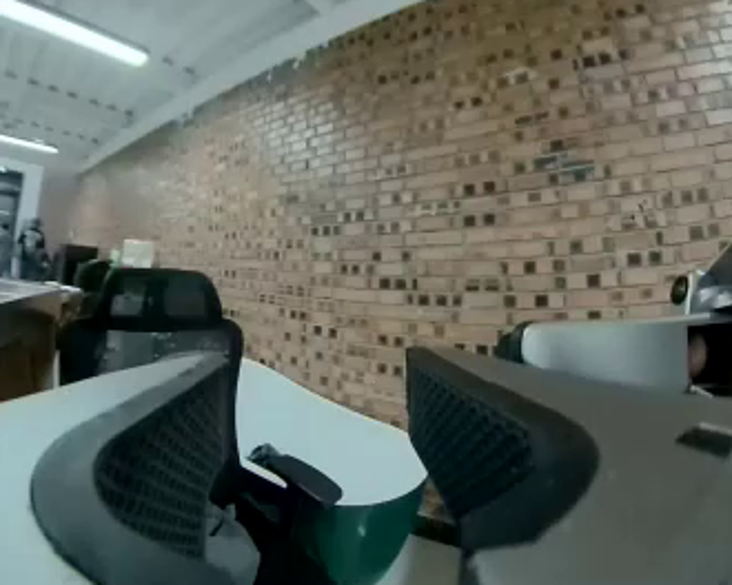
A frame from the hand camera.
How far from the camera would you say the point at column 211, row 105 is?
Approximately 2.10 m
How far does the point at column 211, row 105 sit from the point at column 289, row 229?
Approximately 1.38 m
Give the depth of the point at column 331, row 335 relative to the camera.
Approximately 1.62 m
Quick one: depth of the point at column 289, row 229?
Approximately 1.73 m
